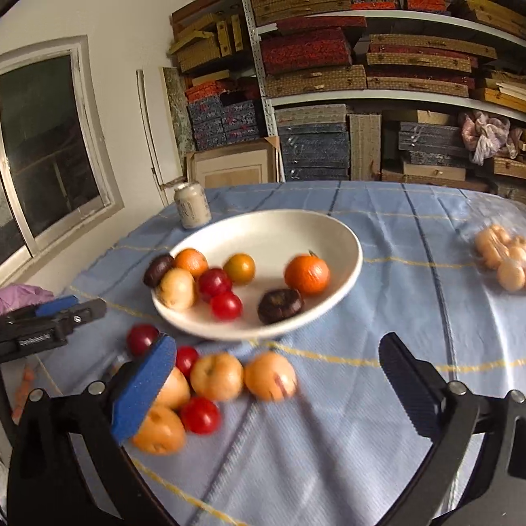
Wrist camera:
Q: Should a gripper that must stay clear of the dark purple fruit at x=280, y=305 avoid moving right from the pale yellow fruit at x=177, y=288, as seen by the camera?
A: yes
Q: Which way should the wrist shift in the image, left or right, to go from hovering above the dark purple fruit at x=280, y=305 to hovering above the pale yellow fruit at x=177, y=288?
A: left
